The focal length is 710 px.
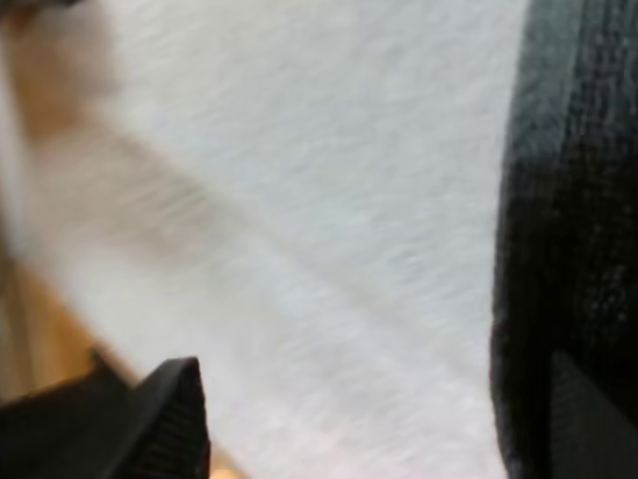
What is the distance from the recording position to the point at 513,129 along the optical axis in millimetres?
173

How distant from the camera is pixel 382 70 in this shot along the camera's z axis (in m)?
0.215

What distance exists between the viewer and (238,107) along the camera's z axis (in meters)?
0.275

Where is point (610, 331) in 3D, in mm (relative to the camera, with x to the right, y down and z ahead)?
(70, 22, 170)

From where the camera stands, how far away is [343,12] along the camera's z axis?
22.2 centimetres

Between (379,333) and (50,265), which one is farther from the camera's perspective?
(50,265)

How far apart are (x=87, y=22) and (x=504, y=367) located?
26.7cm

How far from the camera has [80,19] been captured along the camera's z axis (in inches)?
13.86

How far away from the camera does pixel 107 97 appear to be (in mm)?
352

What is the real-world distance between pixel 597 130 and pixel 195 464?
11.3cm

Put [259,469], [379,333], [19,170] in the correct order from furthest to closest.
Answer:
[19,170], [259,469], [379,333]

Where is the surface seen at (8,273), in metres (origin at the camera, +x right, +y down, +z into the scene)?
(-0.218, 0.024, 0.507)

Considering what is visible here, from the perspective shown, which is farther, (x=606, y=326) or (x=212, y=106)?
(x=212, y=106)

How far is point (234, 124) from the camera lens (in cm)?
28.0

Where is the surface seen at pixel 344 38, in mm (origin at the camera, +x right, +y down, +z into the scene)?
(8, -63, 224)

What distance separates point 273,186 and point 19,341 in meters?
0.369

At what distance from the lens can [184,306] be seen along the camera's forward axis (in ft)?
1.155

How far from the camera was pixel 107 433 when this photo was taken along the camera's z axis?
0.276 feet

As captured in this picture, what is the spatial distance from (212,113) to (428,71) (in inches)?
4.52

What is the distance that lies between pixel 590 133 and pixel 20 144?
0.390m

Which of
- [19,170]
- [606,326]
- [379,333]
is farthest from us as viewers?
[19,170]

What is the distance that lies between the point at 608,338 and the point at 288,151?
0.134 meters

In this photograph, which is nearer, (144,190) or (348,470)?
(348,470)
